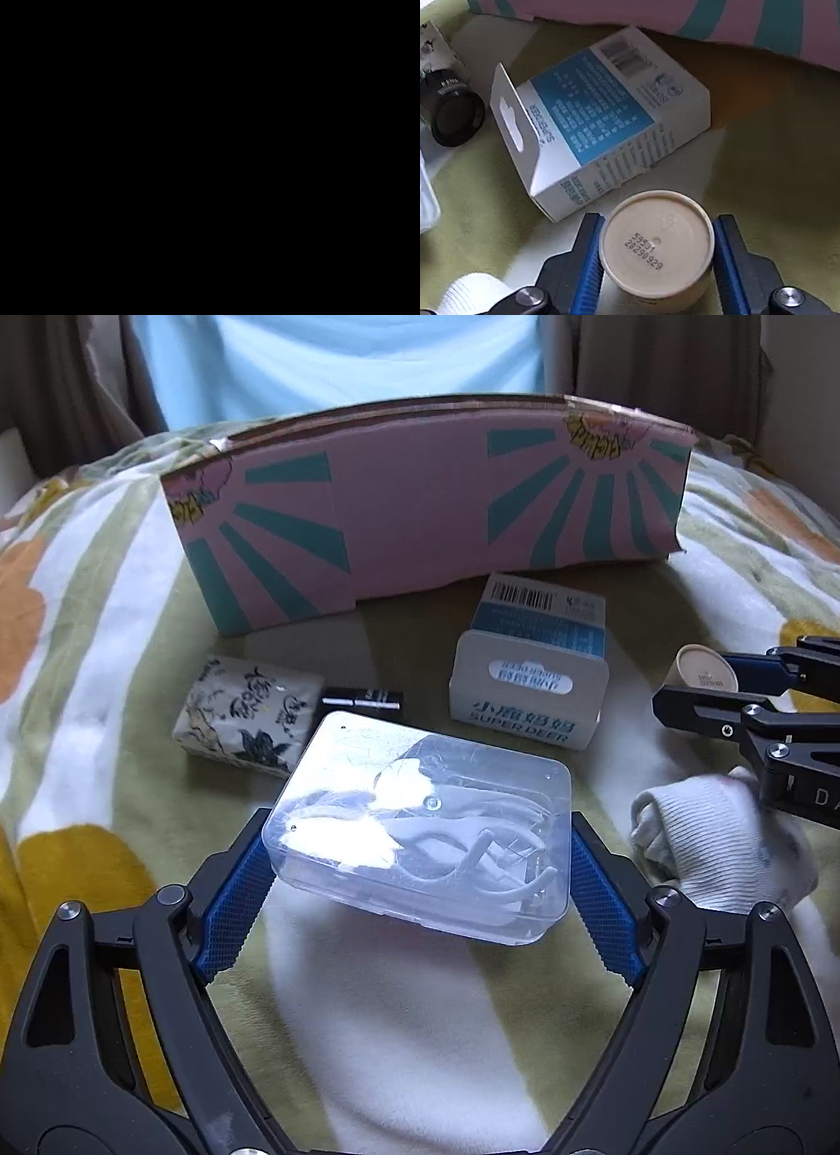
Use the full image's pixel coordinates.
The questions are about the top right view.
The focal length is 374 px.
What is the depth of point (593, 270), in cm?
9.4
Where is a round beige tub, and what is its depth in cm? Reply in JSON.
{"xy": [657, 246], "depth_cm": 10.5}
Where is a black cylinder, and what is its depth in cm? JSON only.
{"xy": [452, 112], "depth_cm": 17.9}
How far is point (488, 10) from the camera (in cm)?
25.1
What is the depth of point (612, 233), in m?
0.109
